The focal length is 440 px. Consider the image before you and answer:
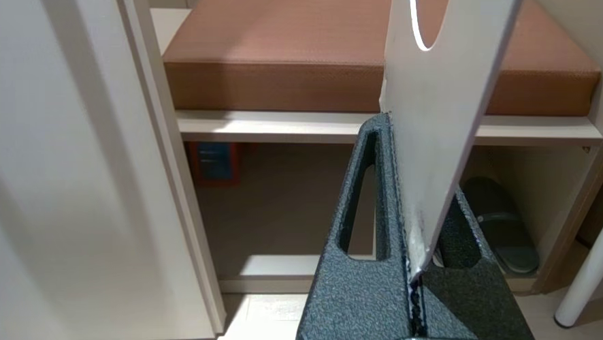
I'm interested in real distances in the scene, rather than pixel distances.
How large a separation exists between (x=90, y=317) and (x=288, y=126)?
50.4 cm

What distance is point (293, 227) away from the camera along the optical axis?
3.365 feet

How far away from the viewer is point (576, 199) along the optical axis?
737 millimetres

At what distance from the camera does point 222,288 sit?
3.146 feet

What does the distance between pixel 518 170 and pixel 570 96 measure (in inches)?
12.93

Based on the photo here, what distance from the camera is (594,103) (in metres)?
0.674

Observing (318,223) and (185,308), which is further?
(318,223)

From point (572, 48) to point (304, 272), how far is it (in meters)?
0.664

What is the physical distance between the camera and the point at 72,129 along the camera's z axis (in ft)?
1.889

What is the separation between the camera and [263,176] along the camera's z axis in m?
1.144

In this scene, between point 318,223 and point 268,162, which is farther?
point 268,162

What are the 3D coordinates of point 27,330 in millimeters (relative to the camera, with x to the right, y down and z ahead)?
(-492, 290, 865)

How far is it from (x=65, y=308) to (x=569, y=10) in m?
1.048

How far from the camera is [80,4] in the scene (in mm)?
474

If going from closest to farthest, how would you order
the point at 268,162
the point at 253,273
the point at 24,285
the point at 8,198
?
the point at 8,198
the point at 24,285
the point at 253,273
the point at 268,162

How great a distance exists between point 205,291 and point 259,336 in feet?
0.575

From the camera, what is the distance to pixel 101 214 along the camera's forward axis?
0.669 metres

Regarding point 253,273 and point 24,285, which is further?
point 253,273

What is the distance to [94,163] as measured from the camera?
1.999ft

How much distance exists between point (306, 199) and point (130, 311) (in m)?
0.444

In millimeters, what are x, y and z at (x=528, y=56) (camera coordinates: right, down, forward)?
(367, -183, 667)

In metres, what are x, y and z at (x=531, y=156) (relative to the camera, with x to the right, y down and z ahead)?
(0.498, -0.029, 0.899)

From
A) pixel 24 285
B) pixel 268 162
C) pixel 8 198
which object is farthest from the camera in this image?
pixel 268 162
